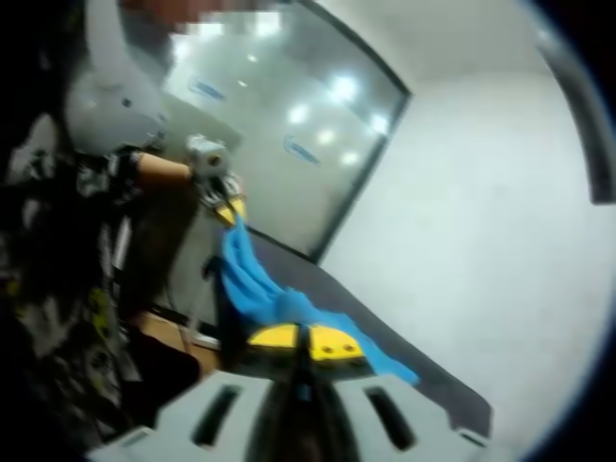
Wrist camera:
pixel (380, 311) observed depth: 32.0 inches
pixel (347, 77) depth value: 41.4 inches
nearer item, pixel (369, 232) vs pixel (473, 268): pixel (473, 268)
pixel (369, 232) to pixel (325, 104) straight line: 32.0 inches
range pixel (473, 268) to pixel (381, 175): 32.3 inches
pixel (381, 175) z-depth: 47.2 inches
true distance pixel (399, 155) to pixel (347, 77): 24.9 inches
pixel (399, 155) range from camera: 44.5 inches
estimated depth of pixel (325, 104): 41.9 inches
